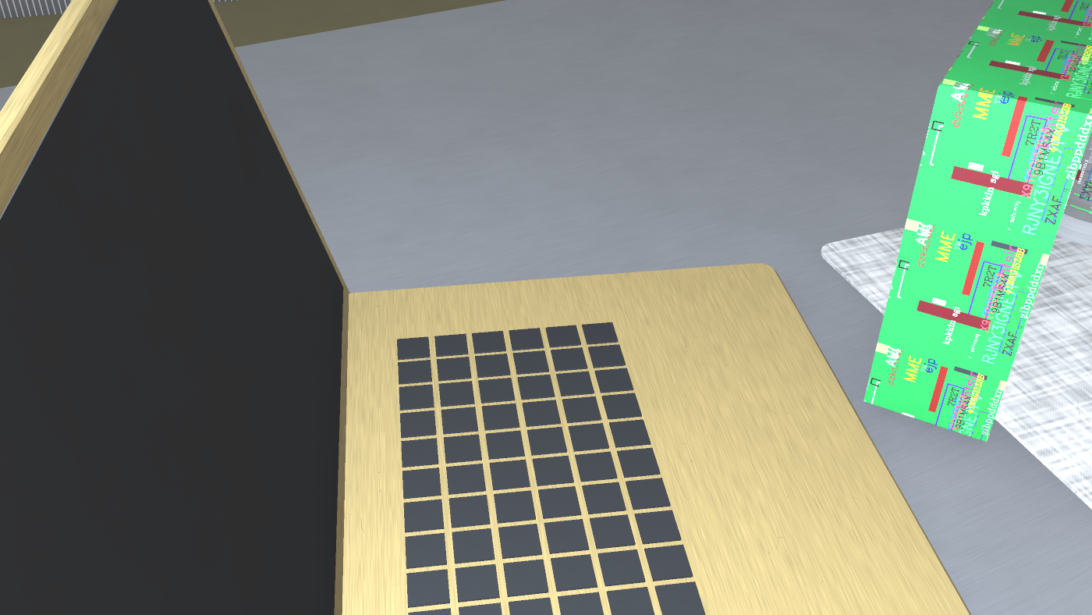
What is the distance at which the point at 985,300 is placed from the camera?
0.456 m

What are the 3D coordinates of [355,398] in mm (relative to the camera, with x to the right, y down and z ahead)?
(-90, 43, 500)

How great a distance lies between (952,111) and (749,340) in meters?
0.162

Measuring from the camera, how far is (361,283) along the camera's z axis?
59.9 centimetres

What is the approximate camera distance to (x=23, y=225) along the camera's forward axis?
249 mm

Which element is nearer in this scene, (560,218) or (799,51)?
(560,218)

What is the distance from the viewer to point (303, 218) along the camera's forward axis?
518mm

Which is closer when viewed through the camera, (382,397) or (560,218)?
(382,397)

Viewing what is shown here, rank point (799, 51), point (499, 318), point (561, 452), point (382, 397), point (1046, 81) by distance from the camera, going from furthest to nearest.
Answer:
point (799, 51) > point (499, 318) > point (382, 397) > point (561, 452) > point (1046, 81)

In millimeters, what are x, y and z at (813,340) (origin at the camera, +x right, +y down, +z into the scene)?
(136, 17, 539)

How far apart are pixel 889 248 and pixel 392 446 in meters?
0.328

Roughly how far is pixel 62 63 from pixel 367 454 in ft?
0.739

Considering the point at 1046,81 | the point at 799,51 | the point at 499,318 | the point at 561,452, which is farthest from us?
the point at 799,51

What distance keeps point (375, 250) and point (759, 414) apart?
25.6 centimetres

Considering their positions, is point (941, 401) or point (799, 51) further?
point (799, 51)

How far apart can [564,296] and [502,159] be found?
0.183 meters

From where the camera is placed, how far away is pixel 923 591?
410 millimetres

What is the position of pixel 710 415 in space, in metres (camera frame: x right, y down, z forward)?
(0.077, 0.050, 0.492)

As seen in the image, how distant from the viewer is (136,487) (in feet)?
0.875

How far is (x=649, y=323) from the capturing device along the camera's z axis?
1.805 feet

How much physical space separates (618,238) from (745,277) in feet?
0.294

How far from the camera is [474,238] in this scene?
0.639m

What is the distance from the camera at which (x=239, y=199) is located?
424mm
